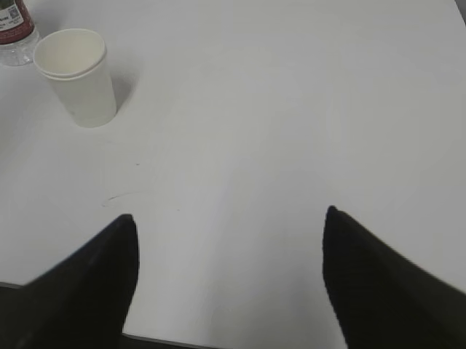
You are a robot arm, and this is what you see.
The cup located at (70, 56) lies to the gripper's left.
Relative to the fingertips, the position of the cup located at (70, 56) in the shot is higher.
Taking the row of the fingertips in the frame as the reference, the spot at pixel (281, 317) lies below it.
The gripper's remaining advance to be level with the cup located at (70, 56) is 0.30 metres.
